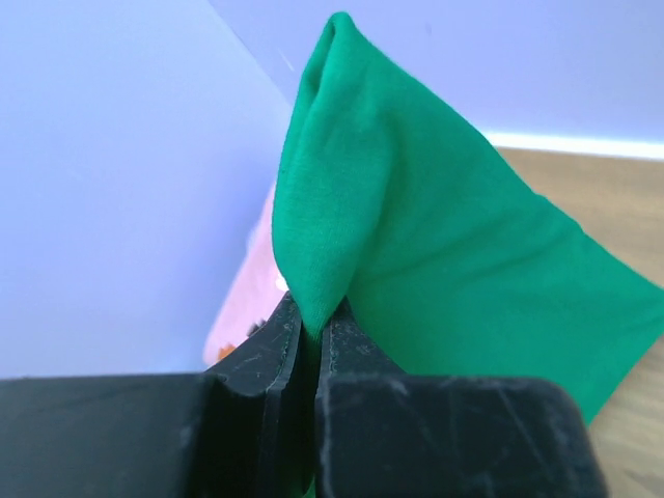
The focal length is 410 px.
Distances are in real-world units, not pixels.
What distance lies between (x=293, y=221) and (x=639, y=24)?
0.252 m

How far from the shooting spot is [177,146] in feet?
1.319

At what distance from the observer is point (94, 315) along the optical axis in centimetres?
38.0

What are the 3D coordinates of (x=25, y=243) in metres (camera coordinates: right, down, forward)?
(-0.249, -0.009, 0.323)

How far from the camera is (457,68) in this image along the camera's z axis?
33.4 cm

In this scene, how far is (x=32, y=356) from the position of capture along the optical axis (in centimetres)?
34.7

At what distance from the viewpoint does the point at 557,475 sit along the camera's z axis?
0.029 metres

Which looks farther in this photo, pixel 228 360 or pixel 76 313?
pixel 76 313

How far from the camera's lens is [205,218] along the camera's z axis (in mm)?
448

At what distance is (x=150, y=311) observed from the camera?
0.423 meters

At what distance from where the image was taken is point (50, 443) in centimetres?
3.1

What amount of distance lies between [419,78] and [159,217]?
0.929 ft

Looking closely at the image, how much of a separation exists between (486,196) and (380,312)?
2.56 inches

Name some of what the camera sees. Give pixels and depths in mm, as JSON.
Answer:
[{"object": "green t-shirt", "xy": [446, 239], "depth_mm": 168}]

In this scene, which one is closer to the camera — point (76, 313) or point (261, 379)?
point (261, 379)

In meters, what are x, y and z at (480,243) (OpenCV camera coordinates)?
(0.064, -0.005, 0.176)

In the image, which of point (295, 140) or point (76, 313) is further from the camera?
point (76, 313)

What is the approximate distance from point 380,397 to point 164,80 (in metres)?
0.417
